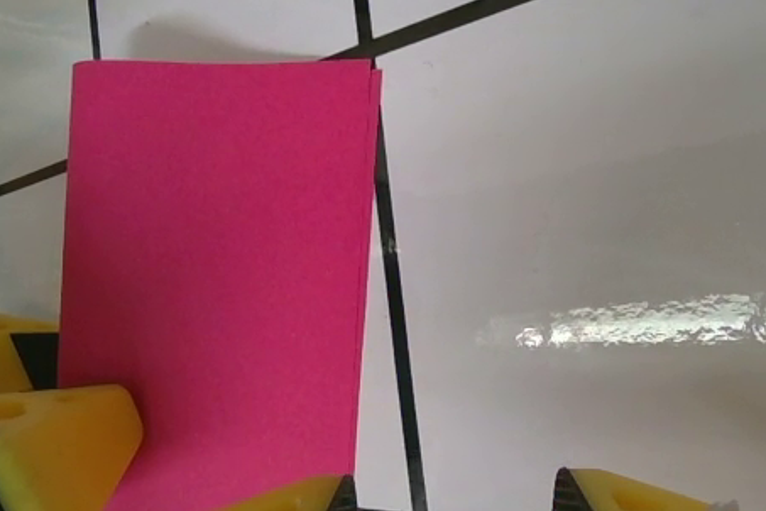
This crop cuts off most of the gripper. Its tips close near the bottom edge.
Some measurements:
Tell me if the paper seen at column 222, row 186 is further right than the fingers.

nope

